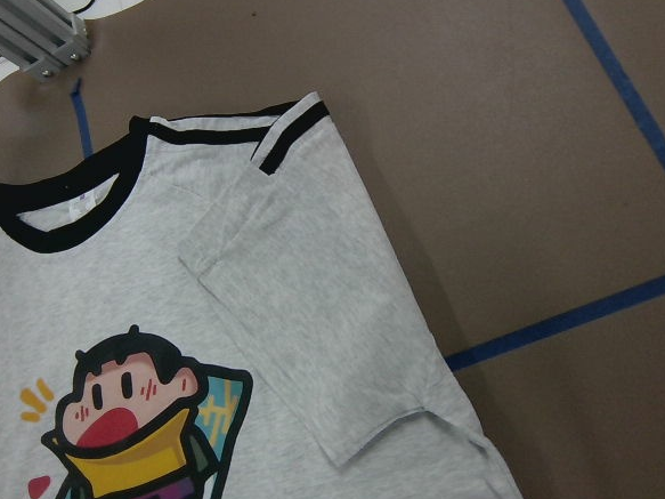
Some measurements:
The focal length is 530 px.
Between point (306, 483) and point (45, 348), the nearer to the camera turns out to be point (306, 483).
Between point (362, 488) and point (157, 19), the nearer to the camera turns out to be point (362, 488).
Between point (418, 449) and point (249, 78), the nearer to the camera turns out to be point (418, 449).
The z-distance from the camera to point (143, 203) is 0.436 m.
